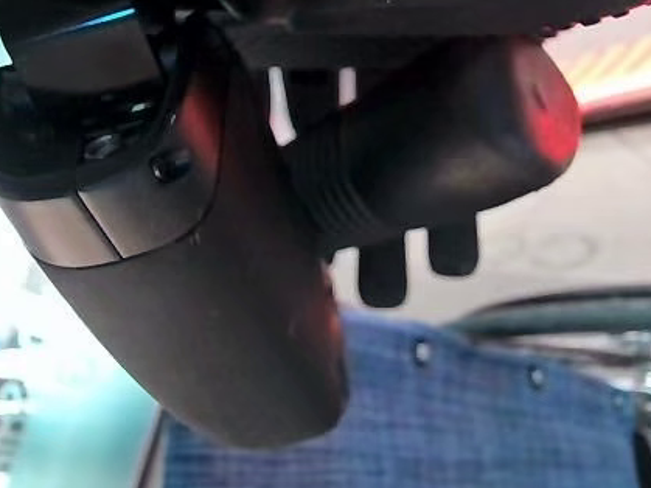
What's the camera's distance to pixel 311,39?
~7.2 cm
Find which of pixel 393,341 and pixel 361,465 lies farther from the camera.
Pixel 393,341
Depth ordering question: pixel 226,288 in front of pixel 393,344 relative to the camera?
Yes
what is distance of pixel 376,188 to the camera
~7.5 cm
I'd like to know the distance between pixel 226,288 and pixel 393,341.
~19.2 cm
How much distance lies between pixel 255,30 and pixel 361,465, point to point?
~19.7 cm
From the camera, how far is pixel 255,30?
~6.4 cm
